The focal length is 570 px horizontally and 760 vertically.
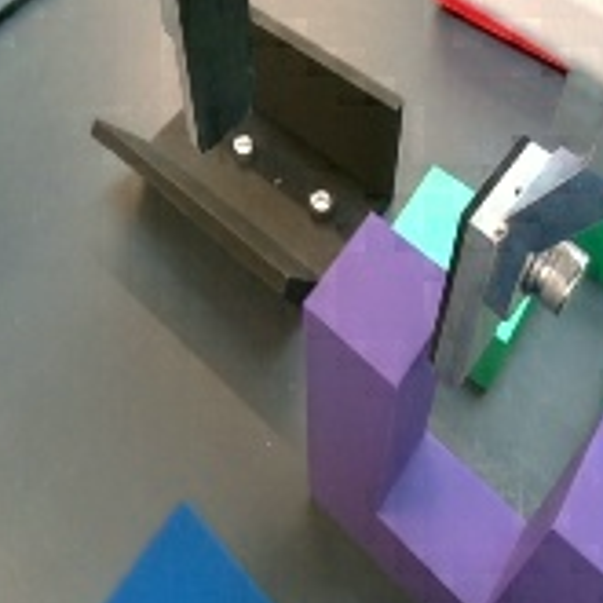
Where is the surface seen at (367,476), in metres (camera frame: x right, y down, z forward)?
(0.021, 0.042, 0.178)

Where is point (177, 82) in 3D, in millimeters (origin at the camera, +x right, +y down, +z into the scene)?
(-74, -98, 344)

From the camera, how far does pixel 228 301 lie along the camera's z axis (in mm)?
272

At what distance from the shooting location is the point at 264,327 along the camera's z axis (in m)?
0.265

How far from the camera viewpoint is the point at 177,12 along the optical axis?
12.9 cm

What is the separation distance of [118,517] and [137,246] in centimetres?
10.7

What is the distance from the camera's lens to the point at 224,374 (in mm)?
255

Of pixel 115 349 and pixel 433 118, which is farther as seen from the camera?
pixel 433 118

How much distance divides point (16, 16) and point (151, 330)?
0.733ft

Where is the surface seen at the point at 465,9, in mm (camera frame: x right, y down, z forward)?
(100, -133, 352)

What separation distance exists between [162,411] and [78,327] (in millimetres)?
57

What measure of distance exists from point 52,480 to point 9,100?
0.642ft

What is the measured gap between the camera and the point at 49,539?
0.224 m

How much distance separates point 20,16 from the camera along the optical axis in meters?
0.380

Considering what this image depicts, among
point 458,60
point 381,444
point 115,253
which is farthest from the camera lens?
point 458,60

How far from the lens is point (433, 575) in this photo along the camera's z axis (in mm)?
183

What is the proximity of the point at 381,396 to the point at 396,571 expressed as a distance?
0.085 metres

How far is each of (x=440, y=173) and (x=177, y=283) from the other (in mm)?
130

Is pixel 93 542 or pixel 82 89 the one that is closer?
pixel 93 542

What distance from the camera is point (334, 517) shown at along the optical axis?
0.730 ft

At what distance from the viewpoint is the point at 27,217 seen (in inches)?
11.85

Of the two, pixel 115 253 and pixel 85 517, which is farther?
pixel 115 253

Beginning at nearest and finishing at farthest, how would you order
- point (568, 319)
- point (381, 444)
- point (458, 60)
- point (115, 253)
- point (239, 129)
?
1. point (381, 444)
2. point (568, 319)
3. point (115, 253)
4. point (239, 129)
5. point (458, 60)
